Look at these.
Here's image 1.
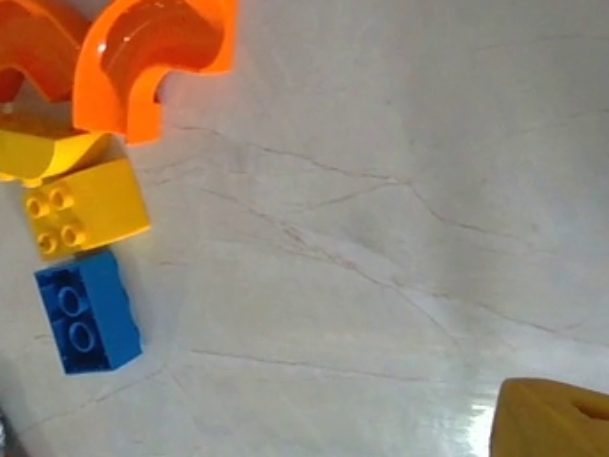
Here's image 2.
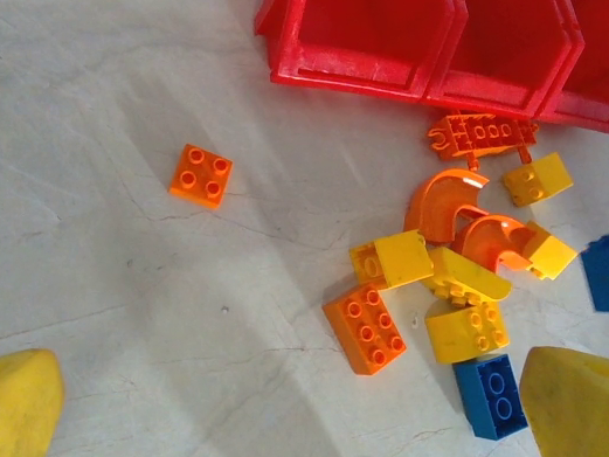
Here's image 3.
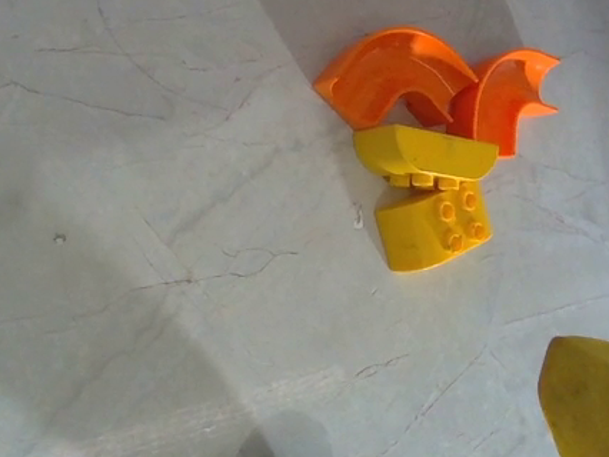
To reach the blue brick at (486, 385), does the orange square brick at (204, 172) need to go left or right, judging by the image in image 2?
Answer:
right
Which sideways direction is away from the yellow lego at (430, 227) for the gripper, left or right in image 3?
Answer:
left
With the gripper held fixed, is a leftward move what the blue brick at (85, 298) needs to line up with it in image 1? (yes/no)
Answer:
No.
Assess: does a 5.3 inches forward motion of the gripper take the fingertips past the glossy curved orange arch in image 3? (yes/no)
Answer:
No.
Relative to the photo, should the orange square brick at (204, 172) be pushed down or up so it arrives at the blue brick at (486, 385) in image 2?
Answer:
down
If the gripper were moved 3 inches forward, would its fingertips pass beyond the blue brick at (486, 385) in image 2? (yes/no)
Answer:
No.
